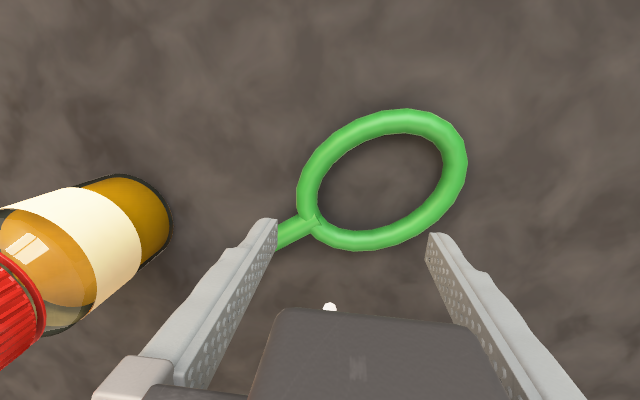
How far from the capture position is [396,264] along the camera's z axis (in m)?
0.244

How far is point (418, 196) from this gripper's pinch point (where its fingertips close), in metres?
0.084

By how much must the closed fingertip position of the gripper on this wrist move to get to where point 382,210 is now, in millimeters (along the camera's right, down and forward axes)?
(31, -13, 64)

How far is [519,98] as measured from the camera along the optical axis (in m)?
0.197

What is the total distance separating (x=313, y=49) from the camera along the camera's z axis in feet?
0.654

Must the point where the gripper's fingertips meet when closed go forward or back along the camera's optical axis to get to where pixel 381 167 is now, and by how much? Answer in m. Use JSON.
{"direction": "forward", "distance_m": 0.054}

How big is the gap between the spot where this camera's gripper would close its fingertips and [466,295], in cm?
6.9

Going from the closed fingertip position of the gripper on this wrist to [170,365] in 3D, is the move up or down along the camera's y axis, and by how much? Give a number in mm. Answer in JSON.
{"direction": "down", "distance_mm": 18}

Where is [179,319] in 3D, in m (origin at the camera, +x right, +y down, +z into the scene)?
(-0.041, 0.035, 0.089)

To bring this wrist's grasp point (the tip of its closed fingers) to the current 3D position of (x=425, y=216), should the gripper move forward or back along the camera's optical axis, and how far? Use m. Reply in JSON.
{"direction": "forward", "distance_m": 0.046}

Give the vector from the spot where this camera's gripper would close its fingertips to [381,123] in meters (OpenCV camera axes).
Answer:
(0.023, -0.071, 0.028)

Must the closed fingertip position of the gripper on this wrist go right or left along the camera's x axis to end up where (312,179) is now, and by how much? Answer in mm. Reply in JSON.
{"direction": "left", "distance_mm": 22}

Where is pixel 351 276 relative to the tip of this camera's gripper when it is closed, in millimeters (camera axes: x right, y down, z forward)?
(9, 42, 85)

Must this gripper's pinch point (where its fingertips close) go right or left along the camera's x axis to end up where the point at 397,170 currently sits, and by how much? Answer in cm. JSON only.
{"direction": "right", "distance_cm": 3.9}

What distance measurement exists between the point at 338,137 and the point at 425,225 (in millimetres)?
87

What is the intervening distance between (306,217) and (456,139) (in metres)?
0.113

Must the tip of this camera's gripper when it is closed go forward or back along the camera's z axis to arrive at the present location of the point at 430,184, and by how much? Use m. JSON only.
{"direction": "forward", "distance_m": 0.054}

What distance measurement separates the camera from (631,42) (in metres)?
0.182

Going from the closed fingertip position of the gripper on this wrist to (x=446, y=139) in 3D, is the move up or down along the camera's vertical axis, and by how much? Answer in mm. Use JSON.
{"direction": "up", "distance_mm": 60}

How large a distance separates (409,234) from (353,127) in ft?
0.281
